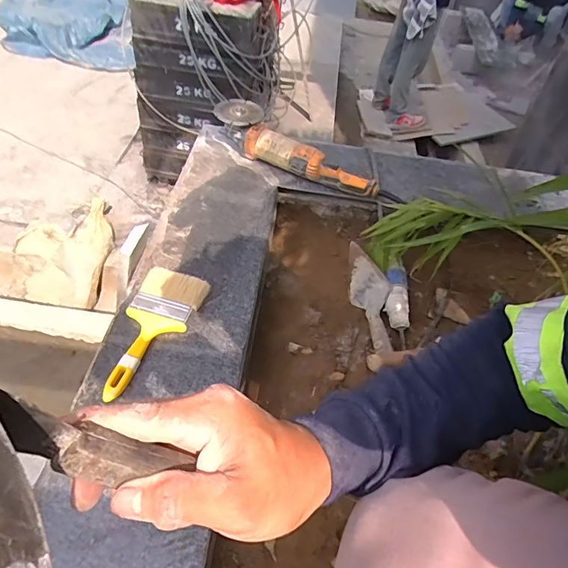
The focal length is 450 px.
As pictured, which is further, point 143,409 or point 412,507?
point 412,507

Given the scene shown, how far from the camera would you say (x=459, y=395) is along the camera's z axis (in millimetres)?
313

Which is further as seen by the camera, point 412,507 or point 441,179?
point 441,179

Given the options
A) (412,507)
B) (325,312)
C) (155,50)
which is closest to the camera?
(412,507)

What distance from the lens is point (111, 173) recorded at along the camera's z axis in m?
2.67

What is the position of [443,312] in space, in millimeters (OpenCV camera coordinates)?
(307, 55, 871)

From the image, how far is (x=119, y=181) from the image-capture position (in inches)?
105.75

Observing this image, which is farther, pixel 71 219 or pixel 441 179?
pixel 71 219

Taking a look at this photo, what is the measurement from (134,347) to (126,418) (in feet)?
1.47

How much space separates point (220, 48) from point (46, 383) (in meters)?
1.58

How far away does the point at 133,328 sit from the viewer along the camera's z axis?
688 mm

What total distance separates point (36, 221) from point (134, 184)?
58.9 centimetres

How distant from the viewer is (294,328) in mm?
829

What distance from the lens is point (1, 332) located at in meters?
1.88

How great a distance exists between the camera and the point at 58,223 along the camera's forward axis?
7.201 ft

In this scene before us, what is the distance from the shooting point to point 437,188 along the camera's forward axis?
1.05m

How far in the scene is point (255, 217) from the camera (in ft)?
2.95

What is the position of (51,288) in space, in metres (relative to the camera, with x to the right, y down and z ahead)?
(-1.117, 0.023, 2.179)

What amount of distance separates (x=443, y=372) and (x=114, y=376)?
1.507 feet

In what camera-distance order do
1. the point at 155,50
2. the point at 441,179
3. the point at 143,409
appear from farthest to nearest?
the point at 155,50 → the point at 441,179 → the point at 143,409

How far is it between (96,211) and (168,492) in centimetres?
231.9

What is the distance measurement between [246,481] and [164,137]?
7.818 feet

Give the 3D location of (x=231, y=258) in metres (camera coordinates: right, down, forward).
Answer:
(-0.095, -0.046, 0.816)
